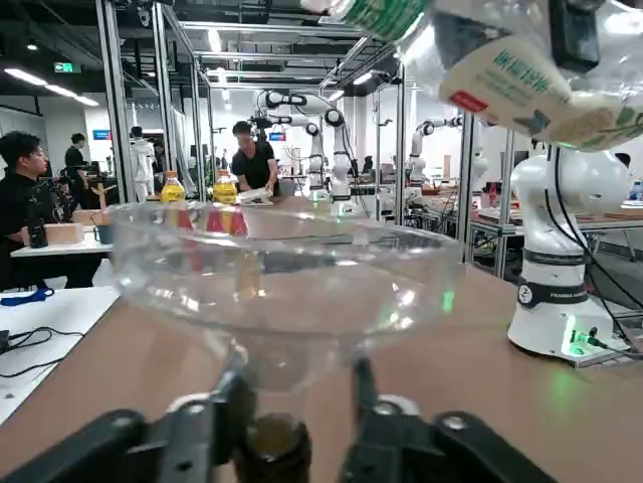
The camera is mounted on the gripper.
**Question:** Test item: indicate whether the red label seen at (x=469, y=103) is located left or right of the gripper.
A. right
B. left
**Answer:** A

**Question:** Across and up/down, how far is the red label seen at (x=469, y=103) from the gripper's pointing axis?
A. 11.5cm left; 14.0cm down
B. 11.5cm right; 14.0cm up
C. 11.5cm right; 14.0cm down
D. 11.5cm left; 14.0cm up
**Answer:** B

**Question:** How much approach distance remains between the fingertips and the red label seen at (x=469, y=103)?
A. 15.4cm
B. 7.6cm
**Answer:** A

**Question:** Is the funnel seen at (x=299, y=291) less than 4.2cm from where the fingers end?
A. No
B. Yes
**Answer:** A

